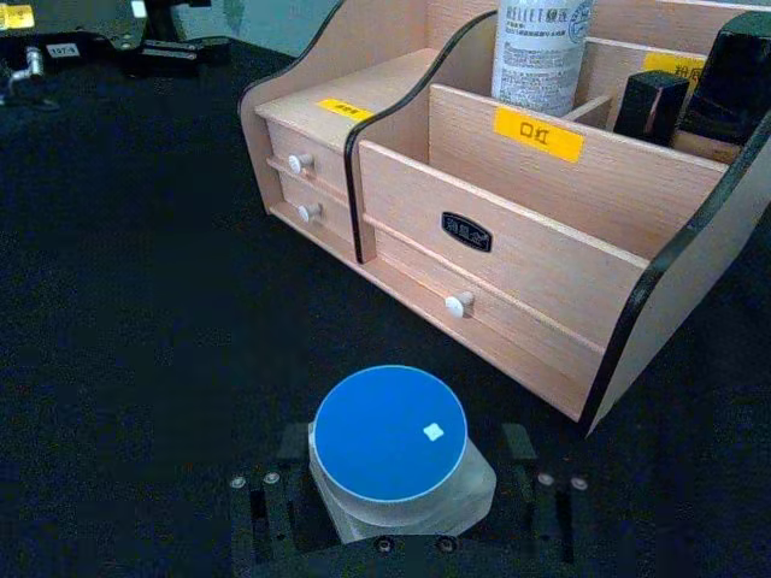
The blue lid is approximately 5 cm in width.
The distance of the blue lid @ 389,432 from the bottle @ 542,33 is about 19 cm.
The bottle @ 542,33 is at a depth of 22 cm.
